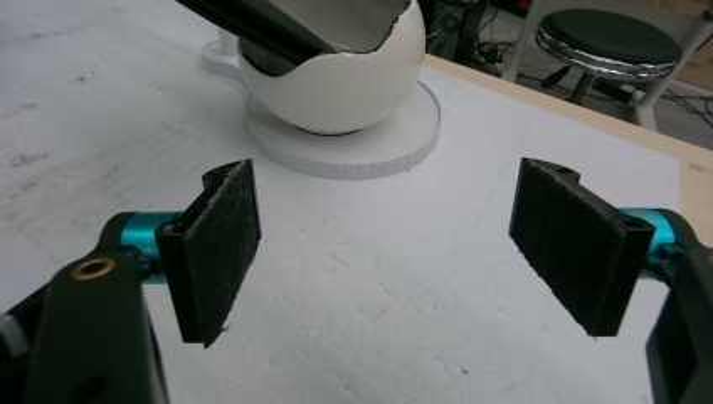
Operator: What is the depth value of the bowl @ (337, 79)?
Robot: 8.5 inches
Operator: What is the depth value of the point at (239, 91)?
Robot: 13.2 inches
Operator: What is the depth value of the point at (52, 24)?
Robot: 16.2 inches
Operator: What is the depth value of the point at (623, 275)?
Robot: 3.0 inches
Operator: What is the depth value of the point at (525, 184)?
Robot: 4.2 inches
Operator: What is the depth value of the point at (347, 224)?
Robot: 9.2 inches
Operator: Say how far the point at (525, 184) is from the bowl @ (337, 79).
Robot: 5.6 inches
